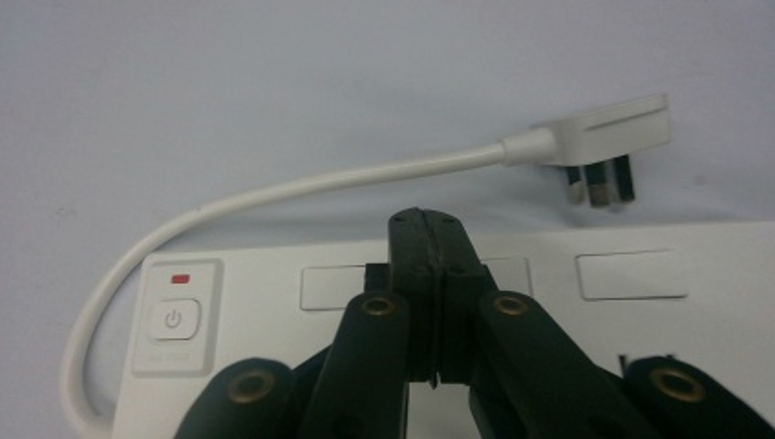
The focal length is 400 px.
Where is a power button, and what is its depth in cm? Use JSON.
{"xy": [176, 313], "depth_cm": 13.4}
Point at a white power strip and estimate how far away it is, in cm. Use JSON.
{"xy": [655, 289], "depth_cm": 11.6}
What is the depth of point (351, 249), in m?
0.13
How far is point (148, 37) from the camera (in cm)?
21.8
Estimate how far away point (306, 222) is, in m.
0.17
